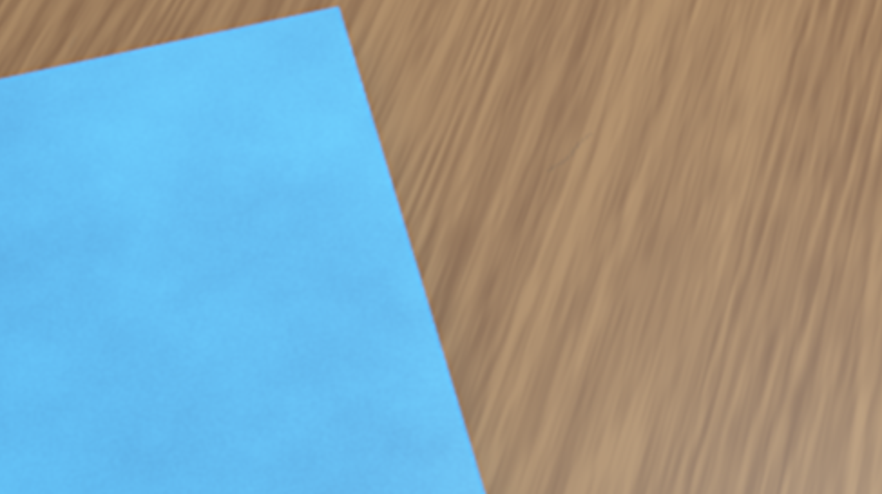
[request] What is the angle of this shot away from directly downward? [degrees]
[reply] 37
